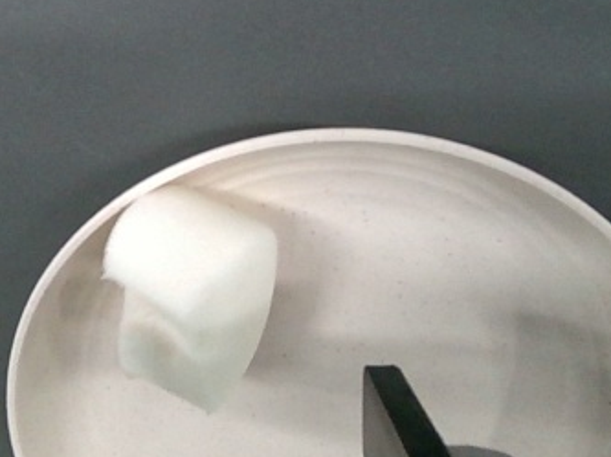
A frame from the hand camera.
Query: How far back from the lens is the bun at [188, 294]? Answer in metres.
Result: 0.188 m
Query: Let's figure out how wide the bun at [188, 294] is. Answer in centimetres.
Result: 5.0 cm
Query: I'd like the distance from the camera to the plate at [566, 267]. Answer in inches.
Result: 7.8 in
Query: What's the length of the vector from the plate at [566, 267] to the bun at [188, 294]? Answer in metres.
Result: 0.106 m
